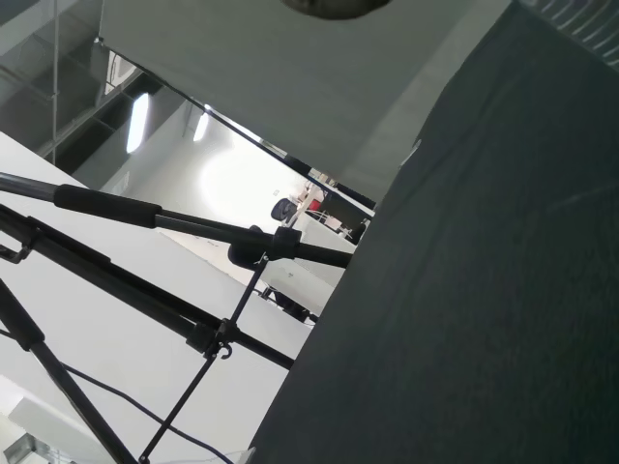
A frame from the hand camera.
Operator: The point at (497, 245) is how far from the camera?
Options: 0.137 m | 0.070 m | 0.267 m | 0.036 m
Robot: 0.267 m
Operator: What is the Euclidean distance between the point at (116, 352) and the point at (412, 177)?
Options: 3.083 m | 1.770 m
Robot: 1.770 m
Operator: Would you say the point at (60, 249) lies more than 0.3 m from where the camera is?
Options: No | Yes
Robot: Yes
